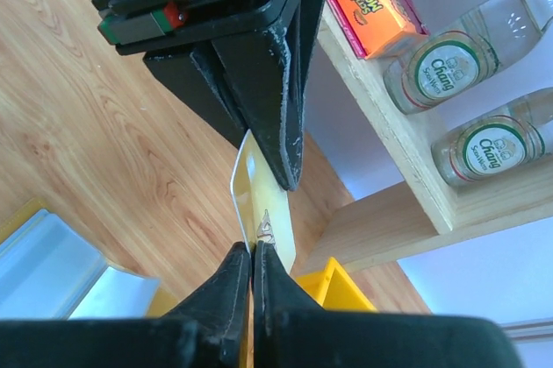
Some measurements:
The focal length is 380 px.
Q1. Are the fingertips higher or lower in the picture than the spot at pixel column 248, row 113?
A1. lower

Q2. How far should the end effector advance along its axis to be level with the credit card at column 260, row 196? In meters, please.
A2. 0.016

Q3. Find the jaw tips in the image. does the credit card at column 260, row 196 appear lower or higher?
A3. higher

